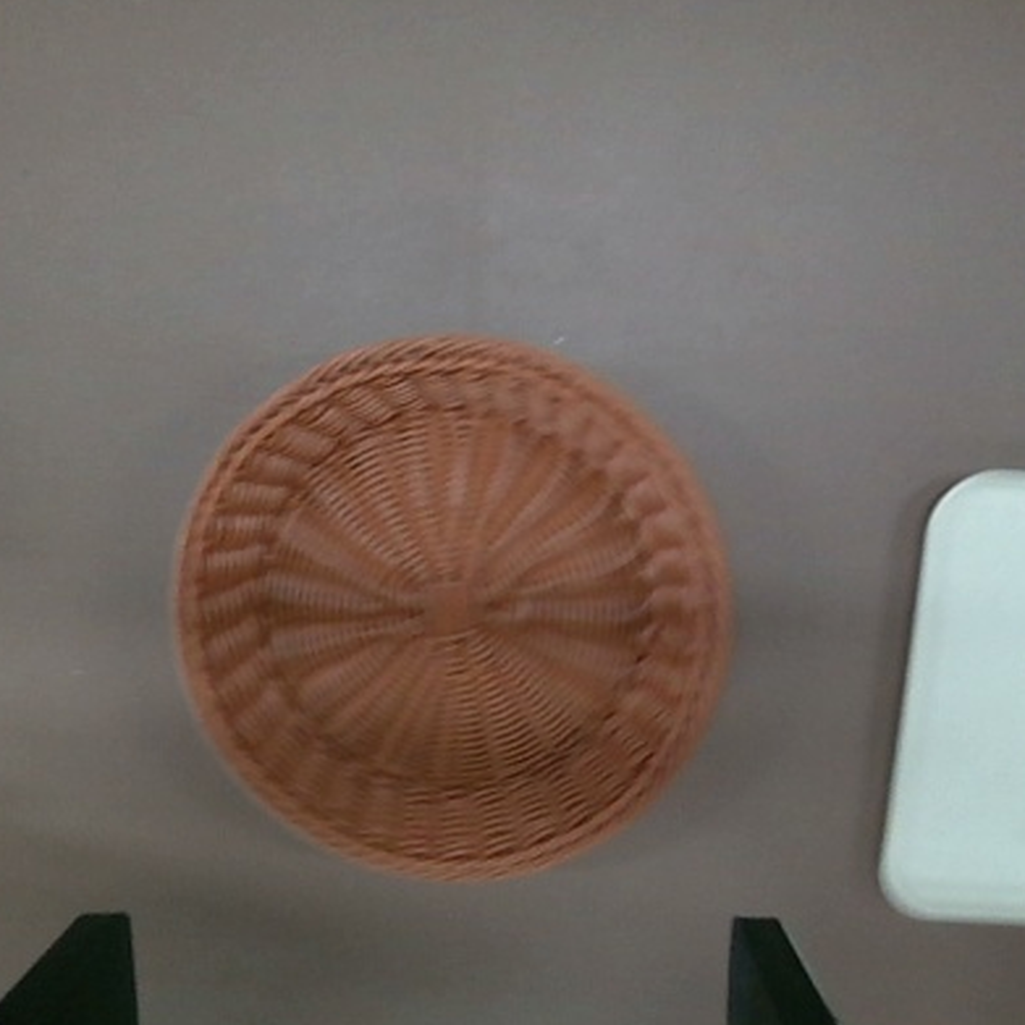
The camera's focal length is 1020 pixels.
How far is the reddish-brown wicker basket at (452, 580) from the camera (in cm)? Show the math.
True span ≈ 28.9 cm
Opposite edges: (258, 414), (647, 803)
Span in the image = √((647 - 258)² + (803 - 414)²) = 550 px
Distance = focal length × true span / span in the image = 1020 × 28.9 / 550 = 53.6 cm
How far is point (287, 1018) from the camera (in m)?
0.644
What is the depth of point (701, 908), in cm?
62.0
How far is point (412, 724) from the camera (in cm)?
58.9
